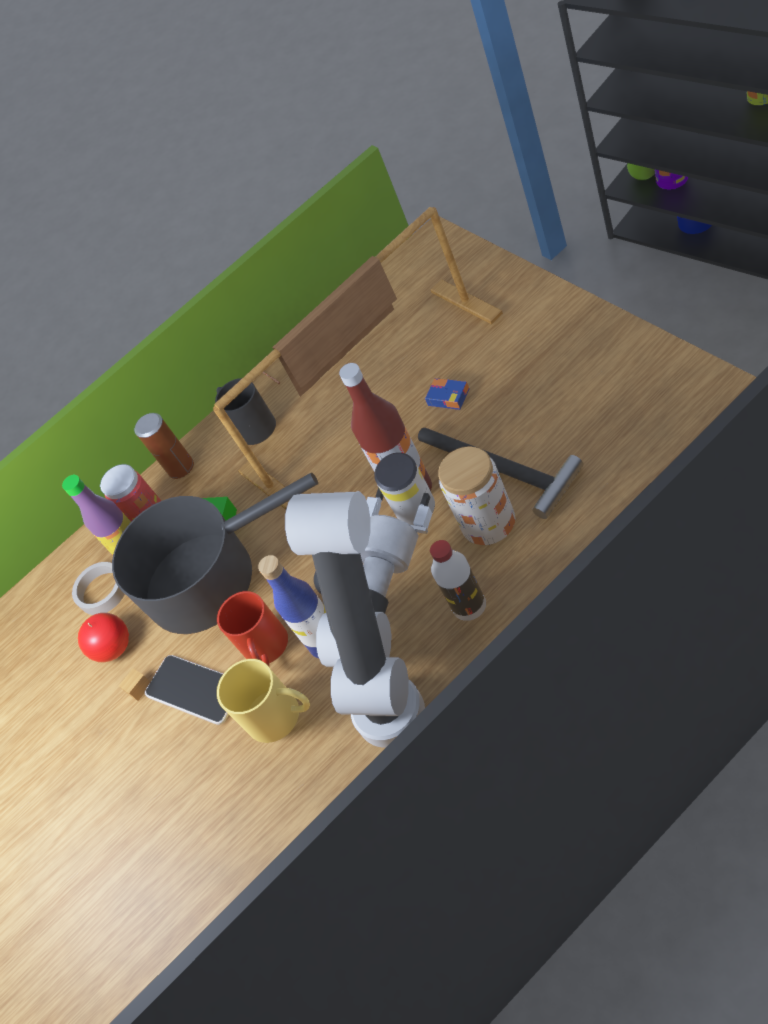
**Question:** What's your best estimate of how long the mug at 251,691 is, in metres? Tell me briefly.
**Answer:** My estimate is 0.13 metres.

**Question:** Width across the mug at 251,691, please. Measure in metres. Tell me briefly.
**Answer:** 0.09 metres or so.

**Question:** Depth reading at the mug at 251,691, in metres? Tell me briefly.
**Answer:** Looks like 1.73 metres.

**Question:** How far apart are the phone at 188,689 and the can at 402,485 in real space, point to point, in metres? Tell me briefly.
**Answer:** Estimated: 0.47 metres.

